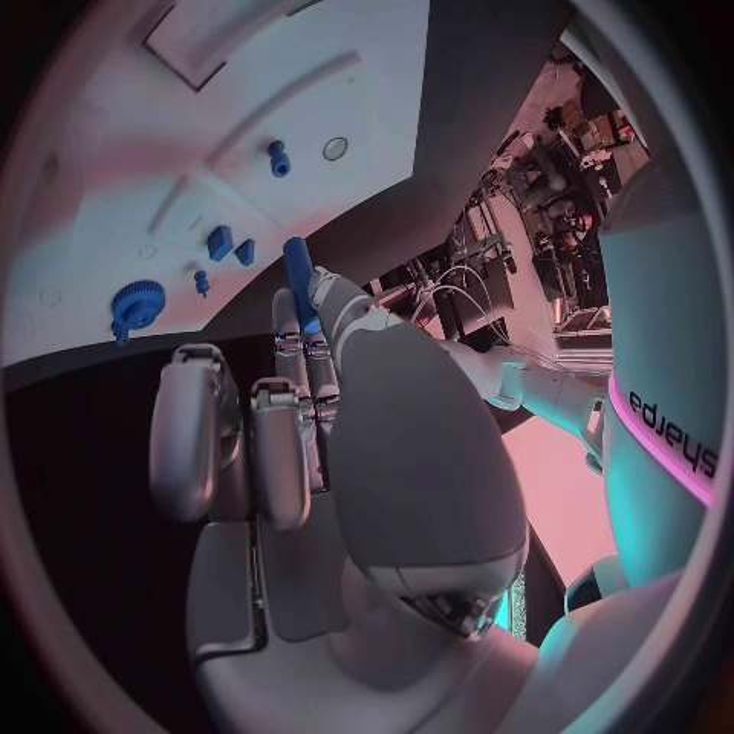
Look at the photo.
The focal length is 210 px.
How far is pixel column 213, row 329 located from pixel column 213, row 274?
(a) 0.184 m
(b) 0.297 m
a
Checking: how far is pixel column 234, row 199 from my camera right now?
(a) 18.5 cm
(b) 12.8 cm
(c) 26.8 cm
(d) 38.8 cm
b
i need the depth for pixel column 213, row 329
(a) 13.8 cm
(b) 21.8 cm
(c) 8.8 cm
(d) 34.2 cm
d
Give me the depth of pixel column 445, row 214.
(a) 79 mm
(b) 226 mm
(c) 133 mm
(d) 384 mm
d
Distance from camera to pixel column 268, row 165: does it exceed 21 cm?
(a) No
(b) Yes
a
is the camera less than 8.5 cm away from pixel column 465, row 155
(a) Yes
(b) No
b
